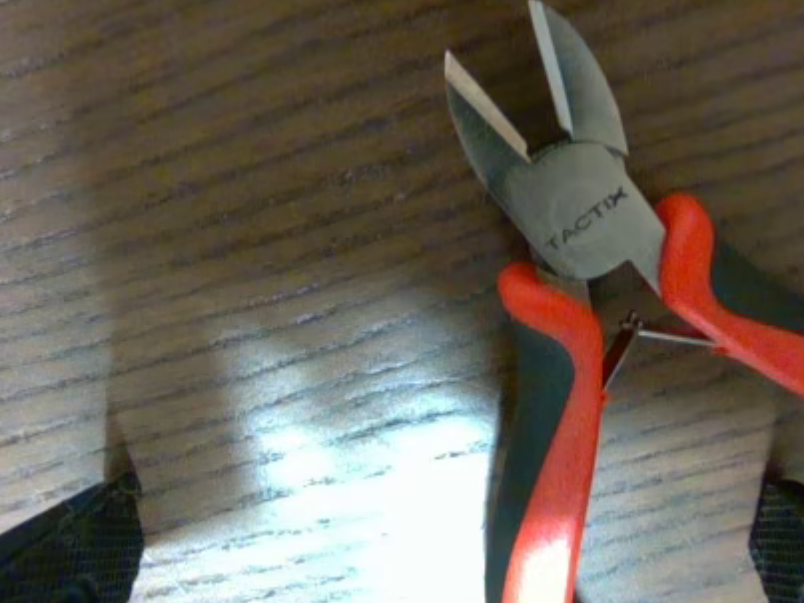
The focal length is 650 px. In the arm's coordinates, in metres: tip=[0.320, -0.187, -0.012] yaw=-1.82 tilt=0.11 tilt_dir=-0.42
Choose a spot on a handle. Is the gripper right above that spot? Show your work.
Handle: pixel (547, 474)
Spot straight below the gripper: (439, 526)
Error right in the image ≈ 0.014 m
Error up in the image ≈ 0.015 m
Image right, in the arm's axes = (cos(yaw), sin(yaw)) = (cos(-1.82), sin(-1.82)) = (-0.247, -0.969)
Image up, in the arm's axes = (-sin(yaw), cos(yaw)) = (0.969, -0.247)
Move = error right × image right + error up × image up = 0.014 × (-0.247, -0.969) + 0.015 × (0.969, -0.247) = (0.011, -0.017) m
Goal = tip + move = (0.320, -0.187) + (0.011, -0.017) = (0.331, -0.204) m
Distance to move = √(0.011² + (-0.017)²) = 0.02025 m
Lined up (within 0.02 m)? 0.02025 ≥ 0.02, so no
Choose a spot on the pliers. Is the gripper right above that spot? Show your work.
Pliers: pixel (563, 190)
Spot straight below the gripper: (439, 526)
Error right in the image ≈ 0.014 m
Error up in the image ≈ 0.051 m
Image right, in the arm's axes = (cos(yaw), sin(yaw)) = (cos(-1.82), sin(-1.82)) = (-0.247, -0.969)
Image up, in the arm's axes = (-sin(yaw), cos(yaw)) = (0.969, -0.247)
Move = error right × image right + error up × image up = 0.014 × (-0.247, -0.969) + 0.051 × (0.969, -0.247) = (0.046, -0.026) m
Goal = tip + move = (0.320, -0.187) + (0.046, -0.026) = (0.366, -0.213) m
Distance to move = √(0.046² + (-0.026)²) = 0.053 m
Lined up (within 0.02 m)? 0.053 ≥ 0.02, so no
